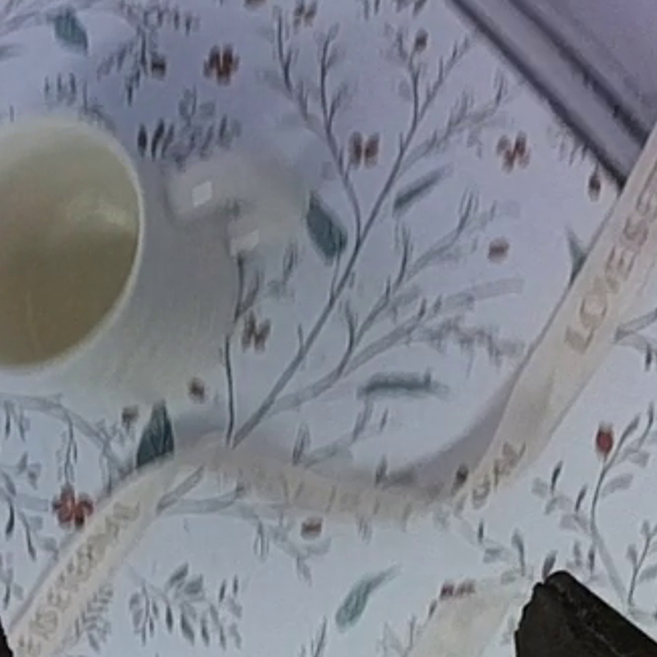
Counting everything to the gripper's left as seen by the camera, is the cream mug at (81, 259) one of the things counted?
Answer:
yes
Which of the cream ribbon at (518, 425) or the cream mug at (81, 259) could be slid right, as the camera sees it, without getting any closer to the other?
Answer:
the cream ribbon
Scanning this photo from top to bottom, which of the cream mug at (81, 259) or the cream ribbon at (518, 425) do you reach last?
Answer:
the cream ribbon
